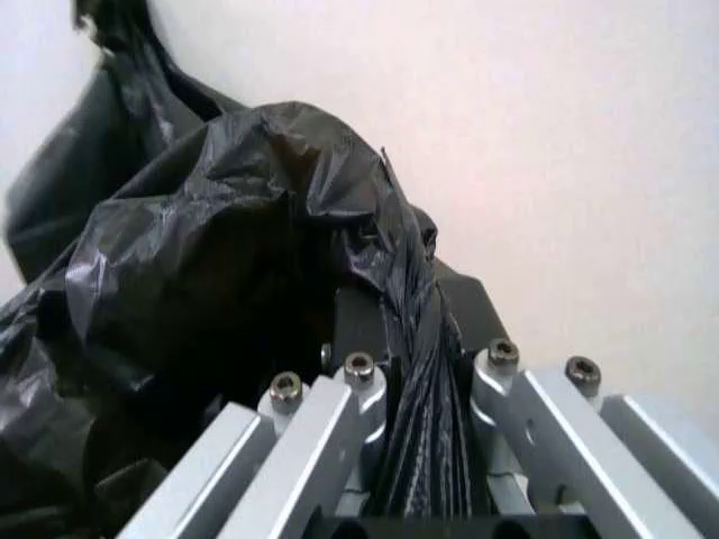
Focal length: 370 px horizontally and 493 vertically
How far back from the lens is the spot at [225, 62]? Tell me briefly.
About 0.386 m from the camera.
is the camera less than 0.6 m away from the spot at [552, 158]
Yes
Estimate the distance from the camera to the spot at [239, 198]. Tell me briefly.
The depth is 0.120 m.
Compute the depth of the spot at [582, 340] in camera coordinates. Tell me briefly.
Estimated at 0.414 m.
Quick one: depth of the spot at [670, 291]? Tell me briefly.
Its depth is about 0.387 m.
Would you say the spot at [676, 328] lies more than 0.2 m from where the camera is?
Yes
